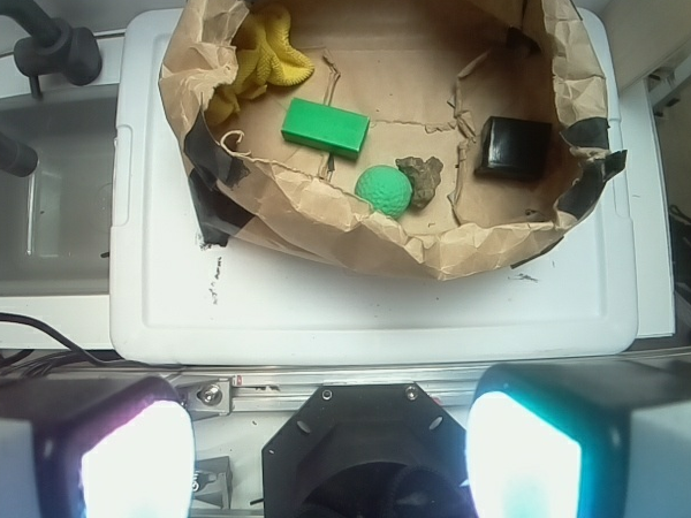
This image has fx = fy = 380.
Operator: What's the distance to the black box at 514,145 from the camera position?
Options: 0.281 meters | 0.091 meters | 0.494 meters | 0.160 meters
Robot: 0.281 meters
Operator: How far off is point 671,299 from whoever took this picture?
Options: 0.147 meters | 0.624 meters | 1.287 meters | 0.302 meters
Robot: 0.302 meters
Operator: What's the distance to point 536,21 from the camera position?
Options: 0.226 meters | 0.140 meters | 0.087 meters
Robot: 0.226 meters
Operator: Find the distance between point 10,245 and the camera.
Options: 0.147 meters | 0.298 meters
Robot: 0.298 meters
